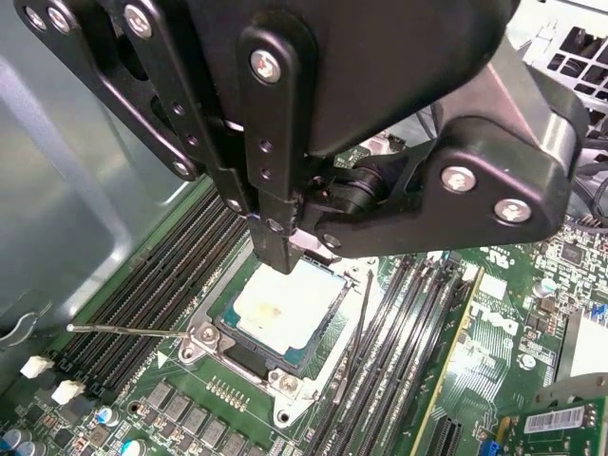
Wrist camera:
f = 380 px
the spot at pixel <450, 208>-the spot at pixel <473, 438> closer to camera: spot at pixel <450, 208>
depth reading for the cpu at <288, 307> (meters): 0.195
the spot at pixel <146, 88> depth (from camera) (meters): 0.106
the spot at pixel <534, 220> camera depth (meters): 0.070
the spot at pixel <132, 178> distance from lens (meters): 0.194
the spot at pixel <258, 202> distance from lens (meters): 0.132
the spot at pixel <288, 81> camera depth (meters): 0.065
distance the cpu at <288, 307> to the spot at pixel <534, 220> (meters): 0.141
